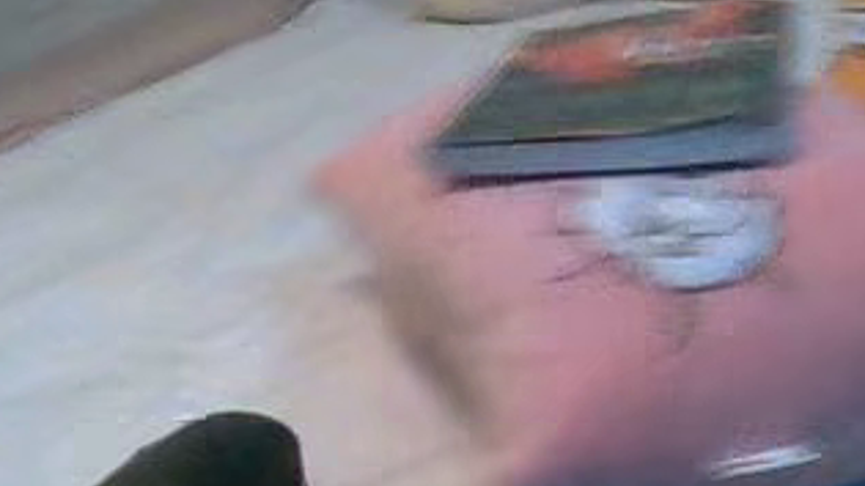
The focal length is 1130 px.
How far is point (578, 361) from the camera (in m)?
0.358
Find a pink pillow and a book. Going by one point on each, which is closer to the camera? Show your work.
Pink pillow: pixel (718, 344), depth: about 36.2 cm
Book: pixel (657, 91), depth: about 46.7 cm
Depths: 36.2 < 46.7
Closer: pink pillow
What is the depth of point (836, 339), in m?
0.372
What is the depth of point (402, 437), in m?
0.523
